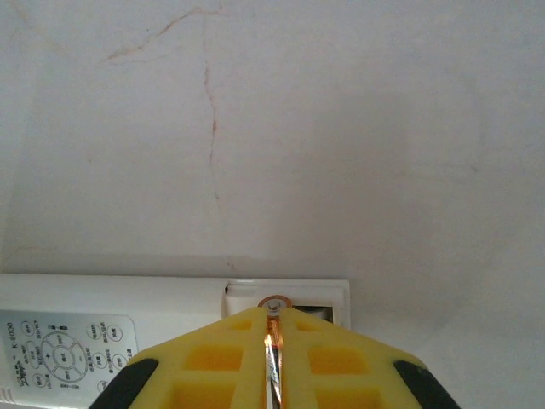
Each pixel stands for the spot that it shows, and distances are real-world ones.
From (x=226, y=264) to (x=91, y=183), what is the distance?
59 mm

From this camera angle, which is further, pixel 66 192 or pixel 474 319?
pixel 66 192

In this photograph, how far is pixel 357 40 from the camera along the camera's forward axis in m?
0.092

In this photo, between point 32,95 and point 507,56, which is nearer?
point 507,56

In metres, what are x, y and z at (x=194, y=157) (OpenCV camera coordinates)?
(-0.025, -0.016, 0.111)

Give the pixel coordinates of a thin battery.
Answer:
[274, 305]

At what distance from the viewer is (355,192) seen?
101 mm

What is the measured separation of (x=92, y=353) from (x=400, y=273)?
0.108 m

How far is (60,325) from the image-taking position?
118mm

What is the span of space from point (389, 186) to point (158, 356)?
0.074 metres

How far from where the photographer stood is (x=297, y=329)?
0.252 feet

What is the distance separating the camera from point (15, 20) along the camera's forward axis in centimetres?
11.7

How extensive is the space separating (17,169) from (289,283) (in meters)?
0.115

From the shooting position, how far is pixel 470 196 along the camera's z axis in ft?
0.305

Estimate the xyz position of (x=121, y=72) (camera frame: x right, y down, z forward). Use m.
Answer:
(-0.050, -0.044, 0.111)

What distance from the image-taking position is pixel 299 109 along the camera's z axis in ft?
0.327

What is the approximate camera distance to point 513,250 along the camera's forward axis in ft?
0.306
